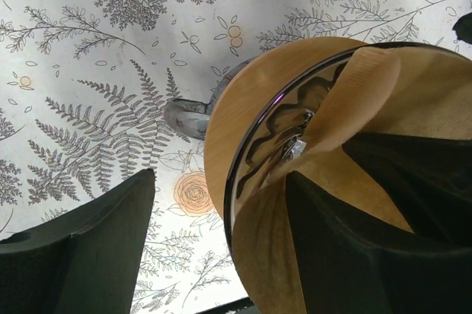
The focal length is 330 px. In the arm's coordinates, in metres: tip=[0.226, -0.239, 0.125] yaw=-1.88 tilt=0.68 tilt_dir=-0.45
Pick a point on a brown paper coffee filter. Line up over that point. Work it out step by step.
Brown paper coffee filter: at (460, 99)
Spot straight below the gripper: (218, 167)
Offset right in the image ≈ 0.073 m
Offset up in the image ≈ 0.039 m
Image right, in the arm's axes = (cos(yaw), sin(yaw)) = (cos(-1.88), sin(-1.88)) = (-0.304, -0.953)
Image up, in the arm's axes = (-sin(yaw), cos(yaw)) = (0.953, -0.304)
Move = offset right · image right + offset up · image up = 0.073 · (-0.304, -0.953) + 0.039 · (0.953, -0.304) = (0.015, -0.081) m
Goal = tip + move = (0.226, -0.239) + (0.015, -0.081) = (0.241, -0.320) m
Length of the move = √(0.015² + (-0.081)²) = 0.082 m
Lined up before moving (within 0.02 m)? 0.082 ≥ 0.02, so no
